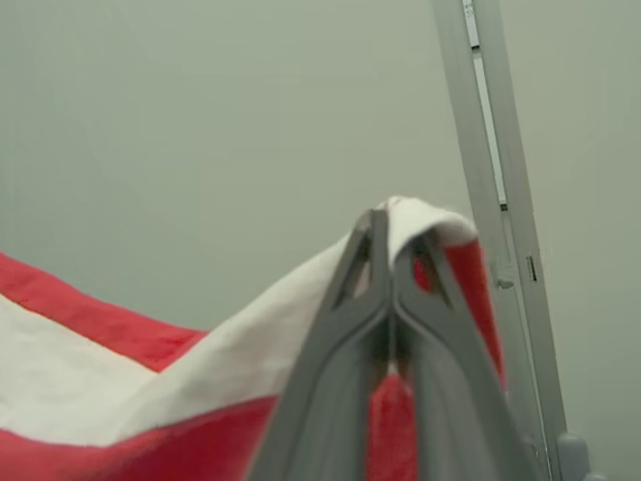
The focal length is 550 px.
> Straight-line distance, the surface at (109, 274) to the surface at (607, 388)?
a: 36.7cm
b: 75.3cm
b: 75.3cm
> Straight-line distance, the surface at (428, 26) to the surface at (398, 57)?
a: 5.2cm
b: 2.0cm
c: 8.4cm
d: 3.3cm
a: 5.2cm
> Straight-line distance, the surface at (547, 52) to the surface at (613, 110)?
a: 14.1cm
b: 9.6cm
b: 9.6cm
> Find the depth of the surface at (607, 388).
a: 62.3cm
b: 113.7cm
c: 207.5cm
a: 62.3cm
